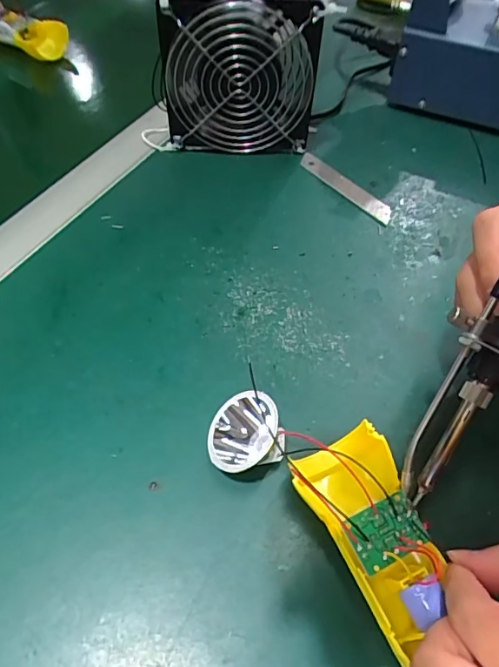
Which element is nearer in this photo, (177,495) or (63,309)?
(177,495)

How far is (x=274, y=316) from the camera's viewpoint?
331 millimetres

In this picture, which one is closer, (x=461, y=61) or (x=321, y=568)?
(x=321, y=568)

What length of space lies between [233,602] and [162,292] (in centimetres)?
19.9

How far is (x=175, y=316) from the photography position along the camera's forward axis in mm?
329

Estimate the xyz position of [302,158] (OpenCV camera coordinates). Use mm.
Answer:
(47, -153, 423)

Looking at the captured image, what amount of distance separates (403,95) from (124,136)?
0.849 feet

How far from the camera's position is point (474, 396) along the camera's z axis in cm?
21.9

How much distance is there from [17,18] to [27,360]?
453 mm

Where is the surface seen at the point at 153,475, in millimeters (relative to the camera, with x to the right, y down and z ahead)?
(-53, 79, 268)

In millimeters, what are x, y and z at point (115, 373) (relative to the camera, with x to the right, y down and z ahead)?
(-85, 25, 304)

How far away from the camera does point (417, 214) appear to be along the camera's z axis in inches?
15.22

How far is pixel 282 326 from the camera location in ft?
1.069

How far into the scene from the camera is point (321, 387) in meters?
0.302

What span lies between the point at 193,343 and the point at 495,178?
11.51 inches

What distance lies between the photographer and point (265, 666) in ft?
0.716

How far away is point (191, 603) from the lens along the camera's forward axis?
234mm

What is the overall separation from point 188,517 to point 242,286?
0.161 meters

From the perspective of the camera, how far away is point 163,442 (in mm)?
279

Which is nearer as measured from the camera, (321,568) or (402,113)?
(321,568)

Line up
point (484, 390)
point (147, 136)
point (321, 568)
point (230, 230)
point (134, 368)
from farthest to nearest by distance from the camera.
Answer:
1. point (147, 136)
2. point (230, 230)
3. point (134, 368)
4. point (321, 568)
5. point (484, 390)

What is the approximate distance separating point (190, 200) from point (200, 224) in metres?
0.036

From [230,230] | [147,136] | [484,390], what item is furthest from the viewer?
[147,136]
